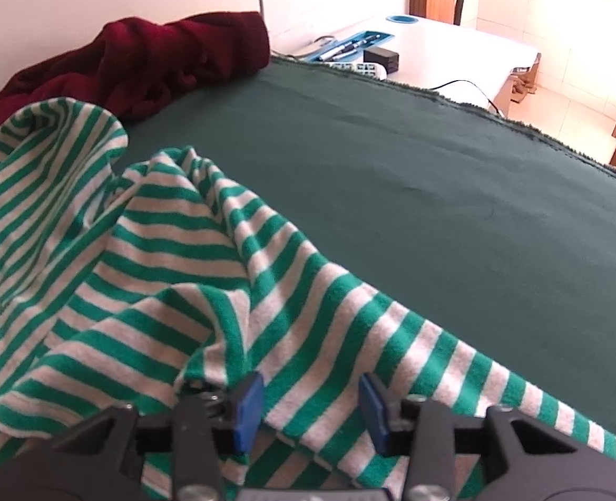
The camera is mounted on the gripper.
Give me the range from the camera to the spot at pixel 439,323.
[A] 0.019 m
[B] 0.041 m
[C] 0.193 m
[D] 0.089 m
C

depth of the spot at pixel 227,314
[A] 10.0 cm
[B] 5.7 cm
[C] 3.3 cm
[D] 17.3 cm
D

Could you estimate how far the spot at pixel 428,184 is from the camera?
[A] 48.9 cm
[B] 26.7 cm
B

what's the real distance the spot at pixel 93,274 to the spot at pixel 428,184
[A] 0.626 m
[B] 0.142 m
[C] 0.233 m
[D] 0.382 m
C

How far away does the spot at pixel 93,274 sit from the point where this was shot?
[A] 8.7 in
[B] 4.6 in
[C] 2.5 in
A

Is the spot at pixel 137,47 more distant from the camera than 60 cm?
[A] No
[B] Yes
A

